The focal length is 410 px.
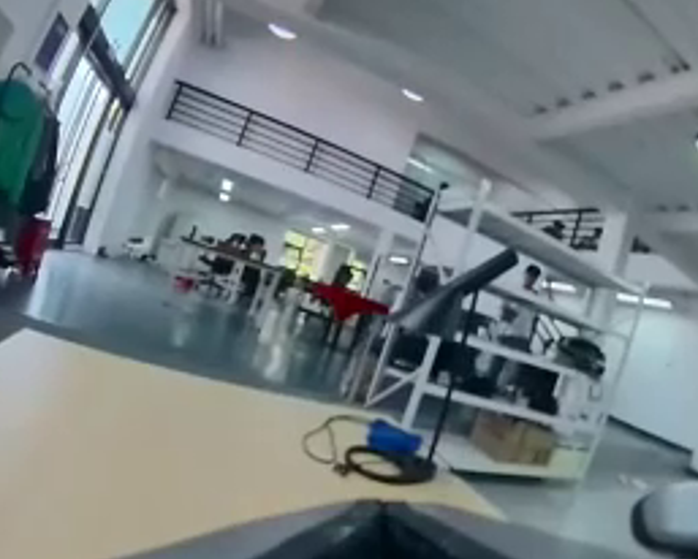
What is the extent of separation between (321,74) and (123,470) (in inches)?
225.73

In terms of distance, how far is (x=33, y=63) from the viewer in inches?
98.91

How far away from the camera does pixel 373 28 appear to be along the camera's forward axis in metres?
2.487

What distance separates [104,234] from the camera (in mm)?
5119

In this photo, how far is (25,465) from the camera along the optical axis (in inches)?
16.02

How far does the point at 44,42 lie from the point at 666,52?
4174mm

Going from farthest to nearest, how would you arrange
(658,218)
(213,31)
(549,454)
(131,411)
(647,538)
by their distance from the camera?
(213,31)
(658,218)
(549,454)
(131,411)
(647,538)

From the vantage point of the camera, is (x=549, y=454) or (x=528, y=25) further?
(x=549, y=454)

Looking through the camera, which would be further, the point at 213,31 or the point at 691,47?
the point at 213,31

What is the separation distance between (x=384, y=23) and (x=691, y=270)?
438.0 cm

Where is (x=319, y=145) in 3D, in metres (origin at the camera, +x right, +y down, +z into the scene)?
(-0.411, -1.818, 5.408)

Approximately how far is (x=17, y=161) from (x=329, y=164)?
12.516 ft

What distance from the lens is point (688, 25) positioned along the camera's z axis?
146.5cm

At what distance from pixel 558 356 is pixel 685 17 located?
8.056 ft

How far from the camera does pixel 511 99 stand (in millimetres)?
2856

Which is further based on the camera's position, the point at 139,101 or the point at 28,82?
the point at 139,101

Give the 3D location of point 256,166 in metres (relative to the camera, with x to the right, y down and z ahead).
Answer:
(-1.233, -1.507, 5.340)

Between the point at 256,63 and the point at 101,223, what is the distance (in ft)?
9.775

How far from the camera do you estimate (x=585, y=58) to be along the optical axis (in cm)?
209.8

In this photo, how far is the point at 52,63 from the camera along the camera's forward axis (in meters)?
2.782

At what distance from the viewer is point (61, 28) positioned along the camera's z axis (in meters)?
2.676

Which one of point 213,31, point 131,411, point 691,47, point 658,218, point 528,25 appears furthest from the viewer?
point 213,31

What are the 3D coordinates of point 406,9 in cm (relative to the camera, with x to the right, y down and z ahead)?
(33.4, -169.4, 229.8)
